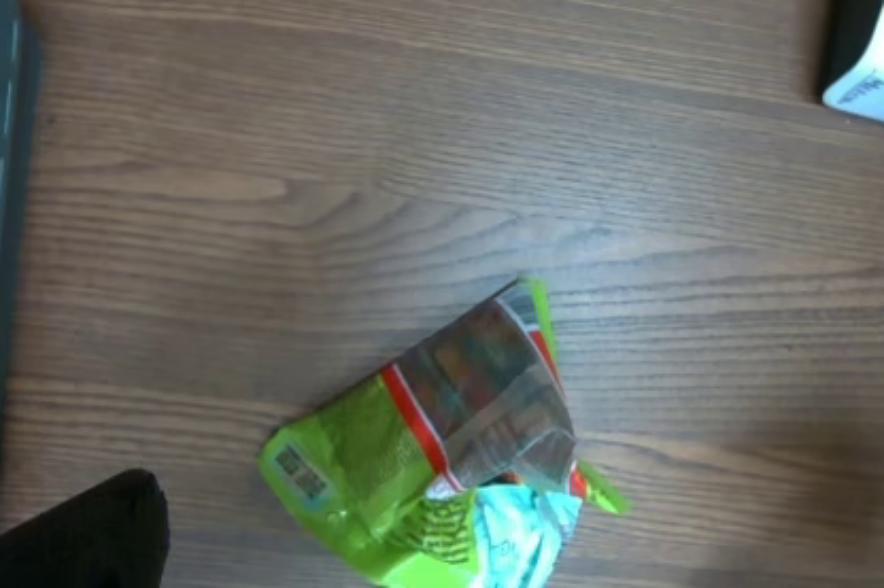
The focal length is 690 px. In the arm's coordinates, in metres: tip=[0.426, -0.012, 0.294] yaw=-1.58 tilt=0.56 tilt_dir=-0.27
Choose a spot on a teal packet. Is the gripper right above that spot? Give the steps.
Teal packet: at (523, 516)
Where the gripper would land: (434, 375)
Gap right in the image ≈ 0.045 m
Gap up in the image ≈ -0.069 m
Image right, in the arm's axes = (cos(yaw), sin(yaw)) = (cos(-1.58), sin(-1.58)) = (-0.009, -1.000)
Image up, in the arm's axes = (-sin(yaw), cos(yaw)) = (1.000, -0.009)
Move = gap right × image right + gap up × image up = 0.045 × (-0.009, -1.000) + (-0.069) × (1.000, -0.009) = (-0.069, -0.044) m
New position = tip + move = (0.426, -0.012) + (-0.069, -0.044) = (0.357, -0.056) m
Length of the move = √((-0.069)² + (-0.044)²) = 0.082 m
Lined up (within 0.02 m)? 0.082 ≥ 0.02, so no
